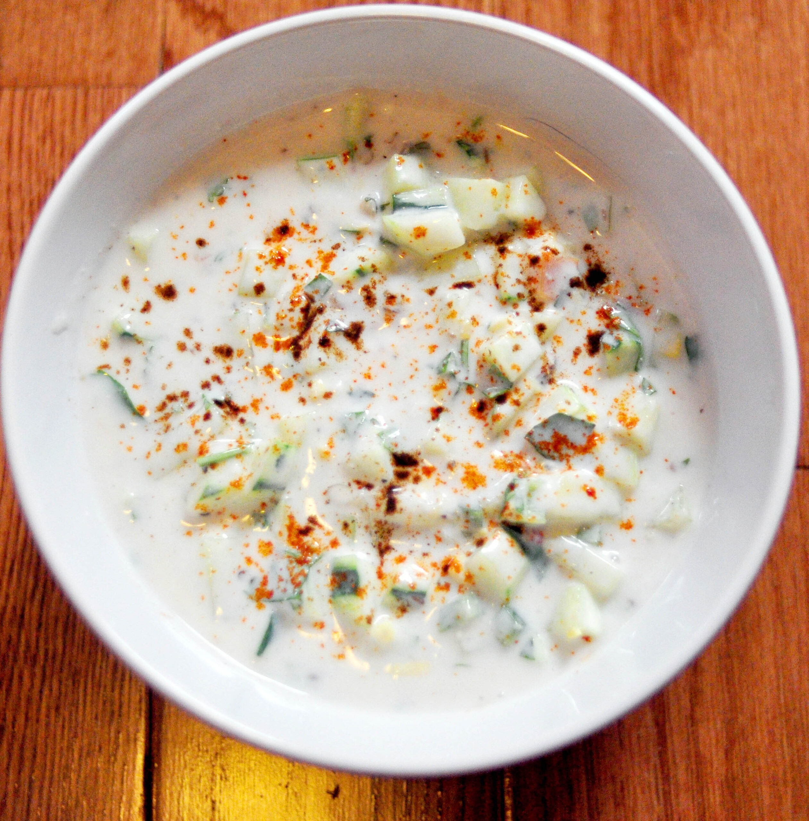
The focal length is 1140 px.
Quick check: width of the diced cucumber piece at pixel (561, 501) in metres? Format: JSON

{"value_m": 0.012}

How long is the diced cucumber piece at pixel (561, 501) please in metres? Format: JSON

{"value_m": 0.022}

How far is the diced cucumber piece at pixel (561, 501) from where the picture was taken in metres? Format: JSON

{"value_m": 0.220}

